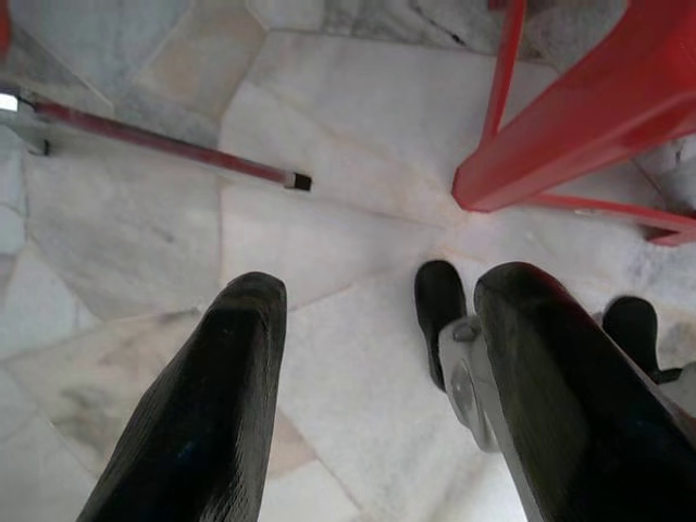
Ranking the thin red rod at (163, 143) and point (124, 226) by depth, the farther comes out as point (124, 226).
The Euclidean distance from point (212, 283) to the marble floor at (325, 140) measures twenty-seven centimetres.
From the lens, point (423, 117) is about sixty-four centimetres away.
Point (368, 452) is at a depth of sixty-seven centimetres.
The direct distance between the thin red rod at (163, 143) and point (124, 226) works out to twenty-six centimetres.
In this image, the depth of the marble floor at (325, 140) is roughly sixty-five centimetres.
